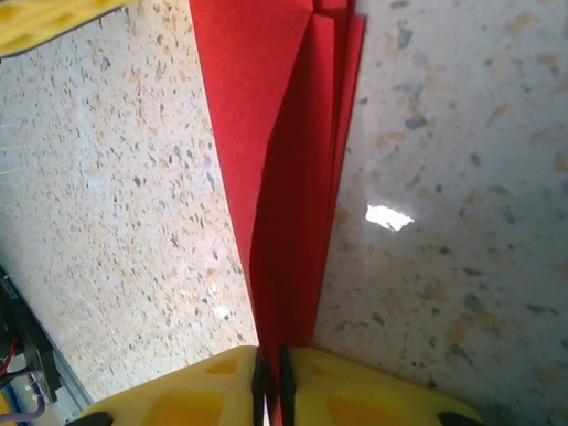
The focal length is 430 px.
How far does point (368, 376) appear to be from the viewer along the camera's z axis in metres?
0.075

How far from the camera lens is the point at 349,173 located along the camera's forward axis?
0.074m

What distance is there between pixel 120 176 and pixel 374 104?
0.340 feet

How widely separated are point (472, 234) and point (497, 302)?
0.034 feet

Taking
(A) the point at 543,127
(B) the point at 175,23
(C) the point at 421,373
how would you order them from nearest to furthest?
(A) the point at 543,127 < (C) the point at 421,373 < (B) the point at 175,23

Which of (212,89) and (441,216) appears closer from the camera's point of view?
(441,216)

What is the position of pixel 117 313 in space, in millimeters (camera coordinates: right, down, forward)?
(-75, 45, 190)

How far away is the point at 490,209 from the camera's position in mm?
59

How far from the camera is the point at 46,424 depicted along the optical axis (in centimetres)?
52.4

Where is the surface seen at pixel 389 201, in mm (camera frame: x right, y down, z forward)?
(17, -2, 70)

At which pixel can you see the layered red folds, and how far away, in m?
(292, 158), 0.077 m

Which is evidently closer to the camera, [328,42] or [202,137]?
[328,42]

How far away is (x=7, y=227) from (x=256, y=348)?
335 millimetres

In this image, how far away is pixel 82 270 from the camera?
213 millimetres

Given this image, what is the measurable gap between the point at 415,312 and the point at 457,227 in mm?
18

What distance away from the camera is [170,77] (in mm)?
105

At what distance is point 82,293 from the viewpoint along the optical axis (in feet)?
0.737

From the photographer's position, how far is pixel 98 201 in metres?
0.167
